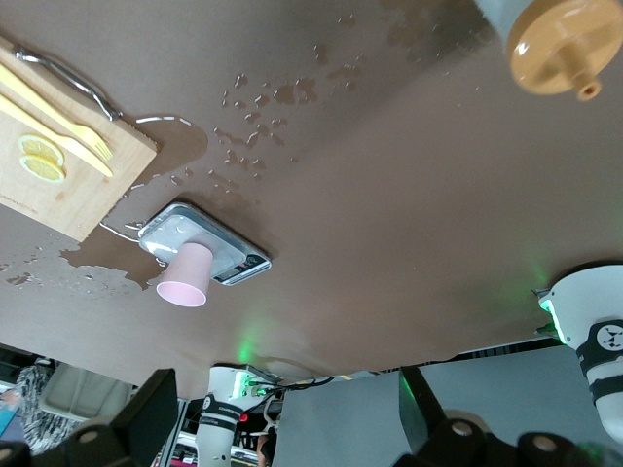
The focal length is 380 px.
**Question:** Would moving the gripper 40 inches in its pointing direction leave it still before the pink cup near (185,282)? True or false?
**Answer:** false

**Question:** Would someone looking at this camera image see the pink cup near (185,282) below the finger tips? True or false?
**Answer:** False.

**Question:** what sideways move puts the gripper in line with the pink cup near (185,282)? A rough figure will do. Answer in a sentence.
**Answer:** To line the gripper up with the pink cup near (185,282), it needs to move 7 inches left.

